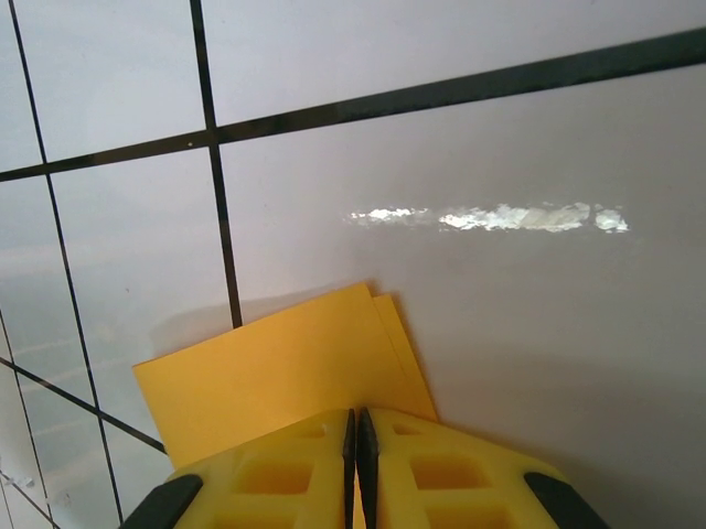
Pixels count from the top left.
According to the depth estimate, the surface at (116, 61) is 11.9 centimeters from the camera.
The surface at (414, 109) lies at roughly 7.2 centimeters from the camera.
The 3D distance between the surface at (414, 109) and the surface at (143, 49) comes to 8.1 centimeters.
